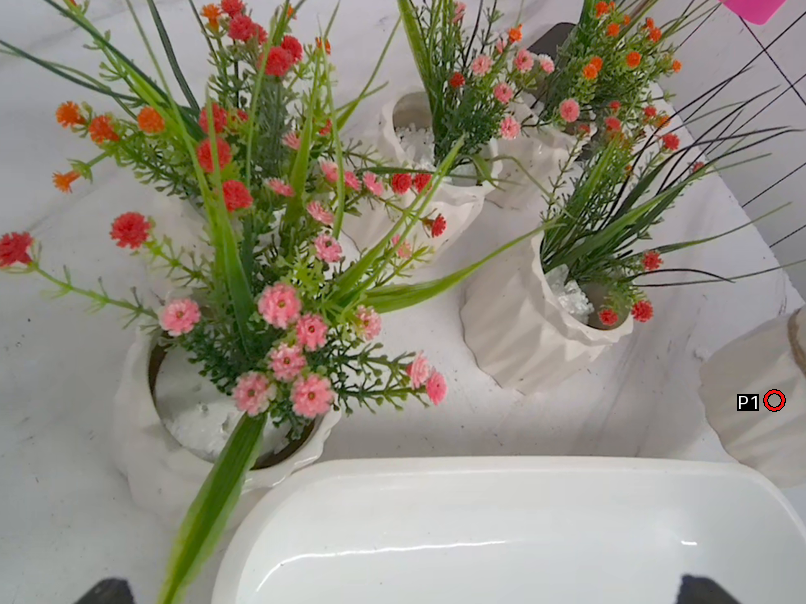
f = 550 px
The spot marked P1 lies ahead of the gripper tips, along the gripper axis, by 7.9 inches.
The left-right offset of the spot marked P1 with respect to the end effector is 8.9 inches right.
